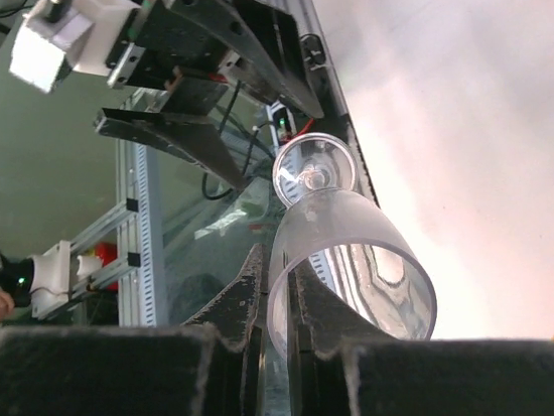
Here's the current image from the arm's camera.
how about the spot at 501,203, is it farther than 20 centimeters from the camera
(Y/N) Y
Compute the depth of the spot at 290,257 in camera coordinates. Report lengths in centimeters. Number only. 13.0
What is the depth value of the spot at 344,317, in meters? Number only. 0.082
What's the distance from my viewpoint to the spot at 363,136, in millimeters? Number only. 514
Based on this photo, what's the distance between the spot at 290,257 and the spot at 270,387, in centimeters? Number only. 44.6
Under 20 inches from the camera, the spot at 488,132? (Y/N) Y
